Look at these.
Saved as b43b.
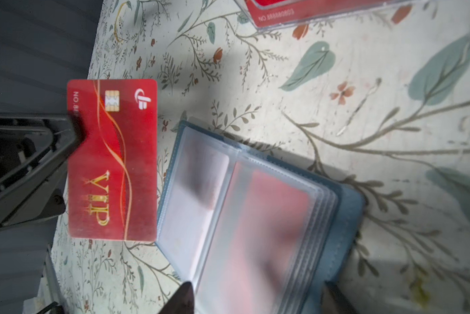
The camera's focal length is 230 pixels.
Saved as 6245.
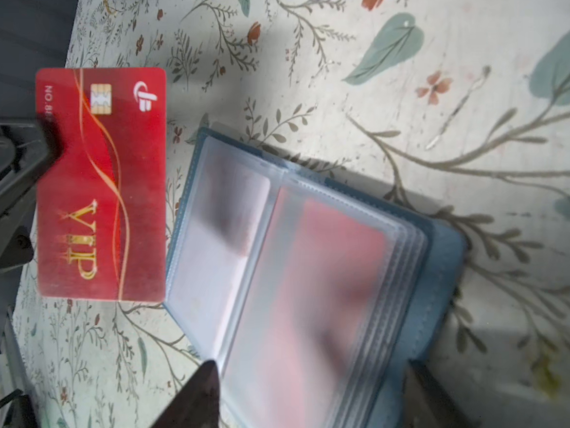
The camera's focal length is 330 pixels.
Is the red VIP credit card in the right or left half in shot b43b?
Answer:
left
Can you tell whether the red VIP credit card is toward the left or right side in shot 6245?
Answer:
left
